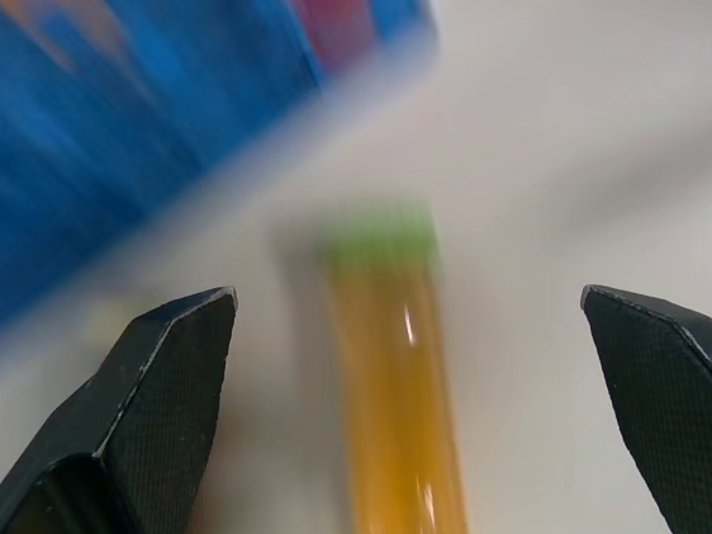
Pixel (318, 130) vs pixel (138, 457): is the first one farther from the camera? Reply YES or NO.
YES.
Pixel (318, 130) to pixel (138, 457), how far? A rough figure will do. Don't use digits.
One hundred forty-one millimetres.
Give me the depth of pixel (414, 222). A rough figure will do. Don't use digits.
One hundred sixty-six millimetres.
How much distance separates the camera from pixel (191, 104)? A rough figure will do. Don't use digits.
One hundred fifty-nine millimetres.
